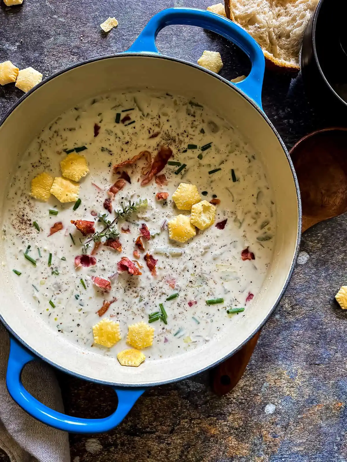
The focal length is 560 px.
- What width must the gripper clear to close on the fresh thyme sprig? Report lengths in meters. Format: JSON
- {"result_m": 0.022}
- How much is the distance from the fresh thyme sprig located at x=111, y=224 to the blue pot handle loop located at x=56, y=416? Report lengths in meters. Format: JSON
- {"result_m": 0.162}
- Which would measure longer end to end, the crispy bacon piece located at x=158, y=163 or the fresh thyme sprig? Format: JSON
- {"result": "fresh thyme sprig"}
